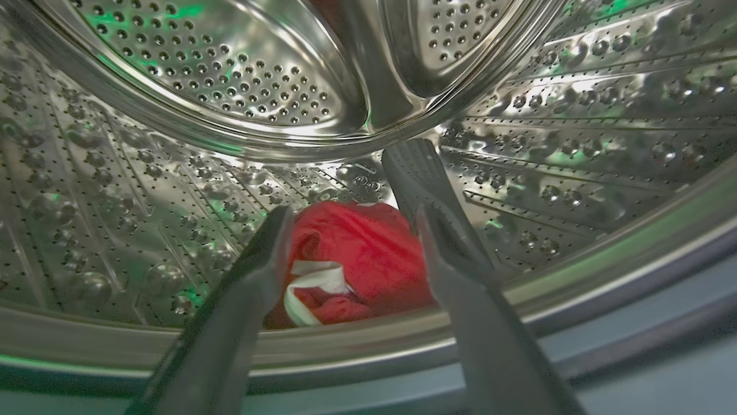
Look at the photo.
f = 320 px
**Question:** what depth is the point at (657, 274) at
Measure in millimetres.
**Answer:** Roughly 140mm

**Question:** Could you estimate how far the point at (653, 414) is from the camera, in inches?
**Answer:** Roughly 4.7in

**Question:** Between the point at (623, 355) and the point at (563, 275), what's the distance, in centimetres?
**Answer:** Roughly 4.4cm

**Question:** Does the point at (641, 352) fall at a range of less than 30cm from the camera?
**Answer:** Yep

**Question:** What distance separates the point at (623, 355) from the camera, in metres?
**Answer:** Roughly 0.136m

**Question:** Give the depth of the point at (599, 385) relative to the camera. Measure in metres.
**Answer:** Roughly 0.136m

